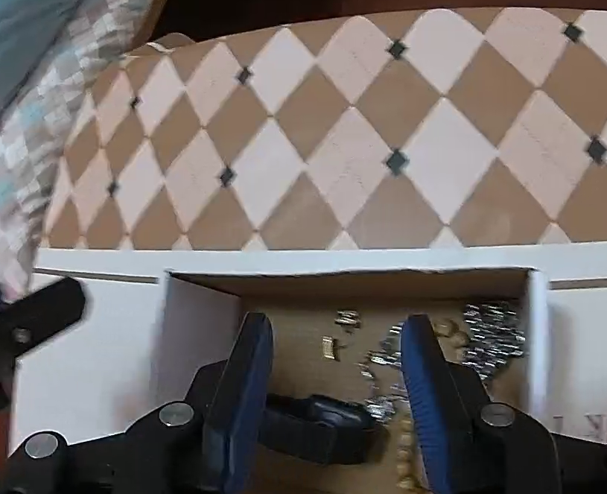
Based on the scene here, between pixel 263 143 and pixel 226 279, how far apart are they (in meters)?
0.13

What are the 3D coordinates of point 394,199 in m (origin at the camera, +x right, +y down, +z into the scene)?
(0.053, -0.028, 0.266)

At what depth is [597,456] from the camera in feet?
0.22

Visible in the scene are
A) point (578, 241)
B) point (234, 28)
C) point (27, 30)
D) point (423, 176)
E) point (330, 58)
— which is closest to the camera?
point (578, 241)

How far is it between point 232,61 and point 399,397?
281mm

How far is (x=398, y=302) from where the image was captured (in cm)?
24.1

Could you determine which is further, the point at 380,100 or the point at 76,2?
the point at 76,2

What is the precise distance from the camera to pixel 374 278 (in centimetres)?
19.7

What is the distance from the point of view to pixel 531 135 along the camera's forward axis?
23.8 cm

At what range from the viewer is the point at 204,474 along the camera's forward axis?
0.237 feet

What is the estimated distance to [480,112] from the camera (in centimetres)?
25.5

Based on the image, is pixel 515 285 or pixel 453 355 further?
pixel 453 355

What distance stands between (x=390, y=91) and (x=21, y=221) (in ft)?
1.32

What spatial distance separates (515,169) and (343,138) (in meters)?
0.11

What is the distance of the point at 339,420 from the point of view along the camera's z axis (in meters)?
0.23

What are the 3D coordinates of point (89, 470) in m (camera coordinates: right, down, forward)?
(-0.040, 0.042, 0.072)

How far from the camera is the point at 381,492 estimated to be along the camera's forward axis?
22.7 centimetres

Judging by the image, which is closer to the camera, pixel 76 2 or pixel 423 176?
pixel 423 176

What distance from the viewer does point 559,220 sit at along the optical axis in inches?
8.73

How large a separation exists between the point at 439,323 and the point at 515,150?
108 mm

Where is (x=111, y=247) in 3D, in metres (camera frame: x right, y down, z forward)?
(-0.159, 0.002, 0.357)

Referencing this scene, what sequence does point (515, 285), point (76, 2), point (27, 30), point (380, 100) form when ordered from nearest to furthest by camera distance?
point (515, 285) < point (380, 100) < point (27, 30) < point (76, 2)

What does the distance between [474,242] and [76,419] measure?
0.34m
